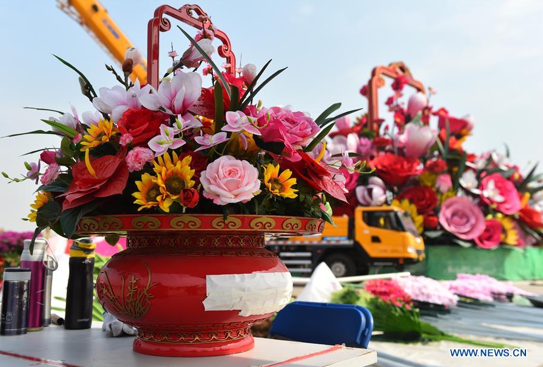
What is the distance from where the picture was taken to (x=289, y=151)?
877 mm

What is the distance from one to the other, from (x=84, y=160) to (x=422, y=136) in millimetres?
6325

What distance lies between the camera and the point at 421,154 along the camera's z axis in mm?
6870

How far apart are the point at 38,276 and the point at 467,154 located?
6.57 meters

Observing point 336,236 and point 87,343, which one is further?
point 336,236

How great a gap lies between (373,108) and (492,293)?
3.59m

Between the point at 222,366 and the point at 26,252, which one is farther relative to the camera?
the point at 26,252

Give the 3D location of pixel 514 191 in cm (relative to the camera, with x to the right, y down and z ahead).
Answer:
(347, 12, 673)

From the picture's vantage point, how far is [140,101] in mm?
891

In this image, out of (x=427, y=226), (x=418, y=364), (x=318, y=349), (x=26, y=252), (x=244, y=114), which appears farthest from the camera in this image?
(x=427, y=226)

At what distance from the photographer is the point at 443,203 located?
21.8 ft

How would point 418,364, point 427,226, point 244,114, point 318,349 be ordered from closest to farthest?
point 244,114 < point 318,349 < point 418,364 < point 427,226

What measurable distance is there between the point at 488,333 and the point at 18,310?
3157mm

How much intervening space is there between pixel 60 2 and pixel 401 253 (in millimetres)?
7062

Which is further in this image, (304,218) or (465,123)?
(465,123)

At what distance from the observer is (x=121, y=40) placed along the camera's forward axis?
8638 mm

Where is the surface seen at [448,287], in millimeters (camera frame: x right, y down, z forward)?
(1776, 1043, 4736)

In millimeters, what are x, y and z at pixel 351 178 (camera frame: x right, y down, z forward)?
(1128, -77, 6636)

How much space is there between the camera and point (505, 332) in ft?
11.0

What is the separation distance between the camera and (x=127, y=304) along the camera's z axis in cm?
89

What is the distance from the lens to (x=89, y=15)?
8326mm

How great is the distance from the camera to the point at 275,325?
1.52 meters

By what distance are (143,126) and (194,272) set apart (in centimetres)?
29
